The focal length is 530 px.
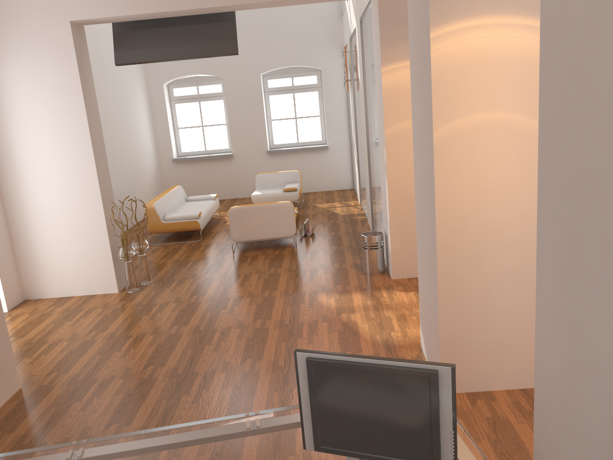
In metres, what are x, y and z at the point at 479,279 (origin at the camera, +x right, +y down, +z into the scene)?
(1.09, 0.31, 3.35)

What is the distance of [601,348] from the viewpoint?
1350mm

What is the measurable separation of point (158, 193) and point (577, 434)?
35.8ft

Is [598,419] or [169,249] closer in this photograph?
[598,419]

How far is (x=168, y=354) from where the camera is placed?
4.48 m

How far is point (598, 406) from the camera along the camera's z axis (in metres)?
1.39

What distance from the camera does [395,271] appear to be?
5.81 metres

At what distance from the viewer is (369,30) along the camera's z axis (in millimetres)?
6333

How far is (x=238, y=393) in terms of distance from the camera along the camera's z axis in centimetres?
378

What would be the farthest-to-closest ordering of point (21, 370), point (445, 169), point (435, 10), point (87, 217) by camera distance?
point (87, 217) → point (21, 370) → point (445, 169) → point (435, 10)

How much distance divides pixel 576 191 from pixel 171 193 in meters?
8.44

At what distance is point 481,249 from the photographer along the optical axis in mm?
3306

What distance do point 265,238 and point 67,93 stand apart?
3.05 metres

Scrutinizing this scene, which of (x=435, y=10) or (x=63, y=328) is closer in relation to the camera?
(x=435, y=10)

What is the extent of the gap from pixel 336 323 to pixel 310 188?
7.29m

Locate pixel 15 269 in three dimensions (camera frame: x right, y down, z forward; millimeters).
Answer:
(-3343, 457, 6093)

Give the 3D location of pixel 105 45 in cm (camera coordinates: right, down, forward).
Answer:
(-352, -322, 929)

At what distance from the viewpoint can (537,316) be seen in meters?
1.76

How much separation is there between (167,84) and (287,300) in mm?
7908

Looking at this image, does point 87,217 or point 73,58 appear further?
point 87,217

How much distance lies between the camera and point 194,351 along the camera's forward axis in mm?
4506

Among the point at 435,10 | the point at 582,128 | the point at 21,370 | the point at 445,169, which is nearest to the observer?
the point at 582,128

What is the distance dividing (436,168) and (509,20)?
909mm
